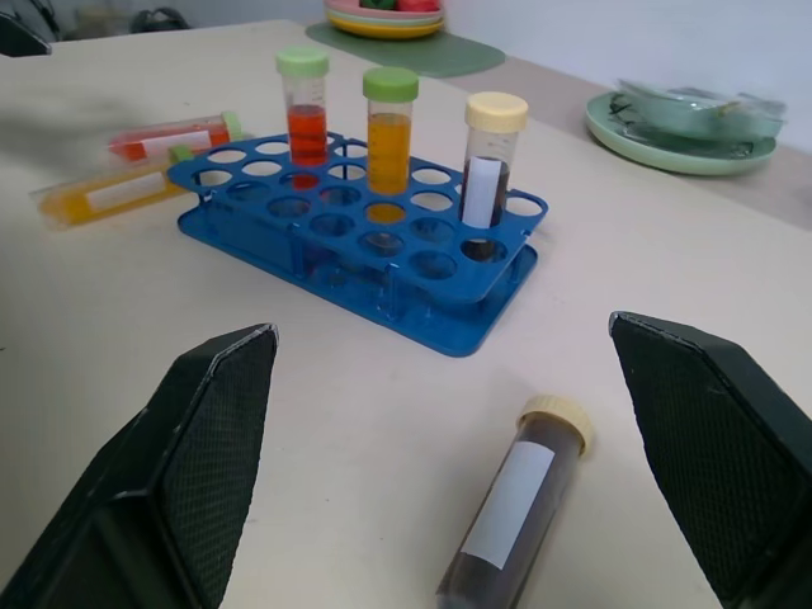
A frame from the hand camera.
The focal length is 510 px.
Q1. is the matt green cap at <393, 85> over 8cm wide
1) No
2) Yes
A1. 1)

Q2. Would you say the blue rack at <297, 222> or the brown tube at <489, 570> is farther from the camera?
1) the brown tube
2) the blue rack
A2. 2)

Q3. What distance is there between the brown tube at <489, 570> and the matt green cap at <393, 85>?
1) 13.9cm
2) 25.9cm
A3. 2)

